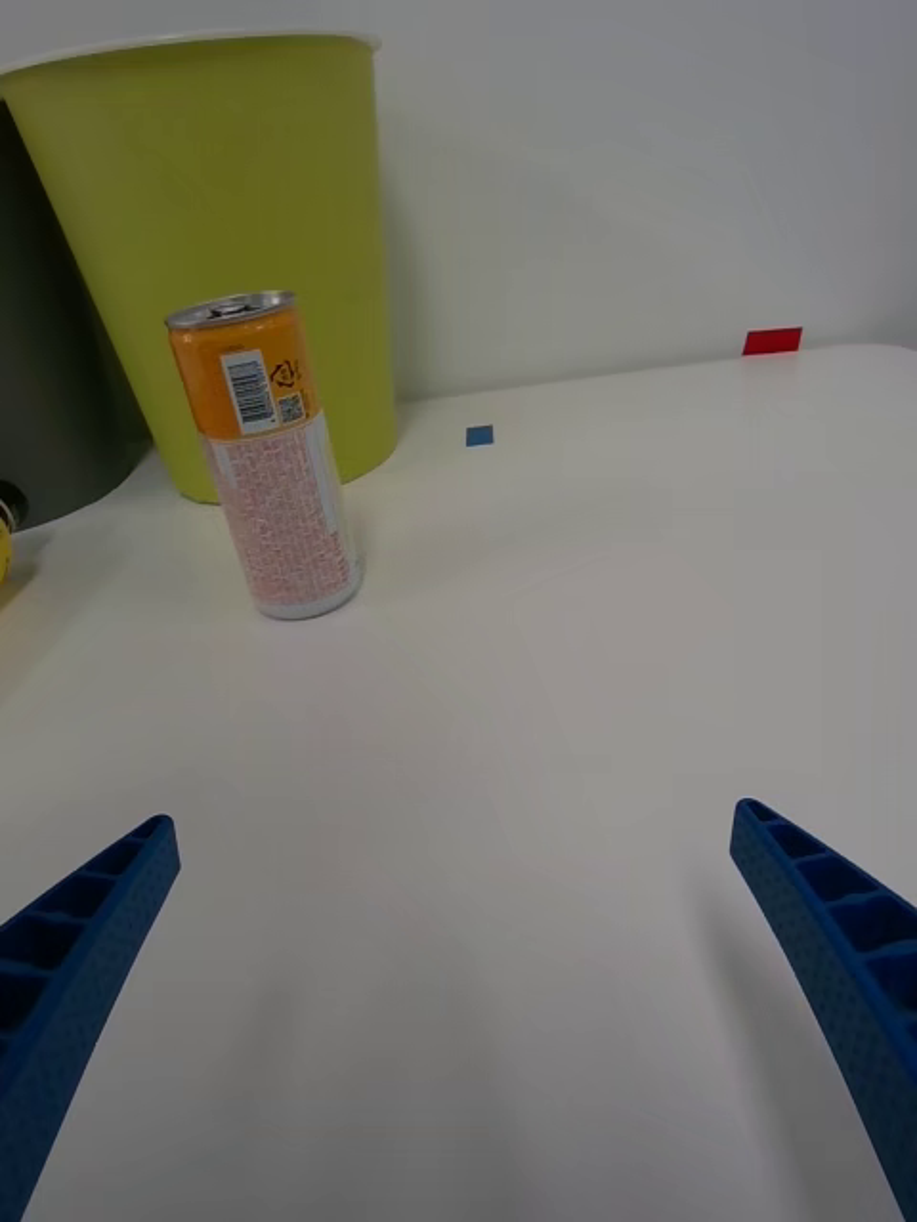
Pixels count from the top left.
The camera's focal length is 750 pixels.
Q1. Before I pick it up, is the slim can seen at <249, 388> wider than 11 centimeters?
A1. no

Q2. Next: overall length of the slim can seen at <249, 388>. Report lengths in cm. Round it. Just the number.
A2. 14

